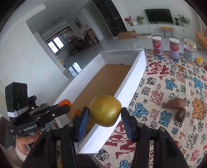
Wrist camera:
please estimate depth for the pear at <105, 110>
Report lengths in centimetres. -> 10.6
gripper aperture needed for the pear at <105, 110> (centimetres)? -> 4.8
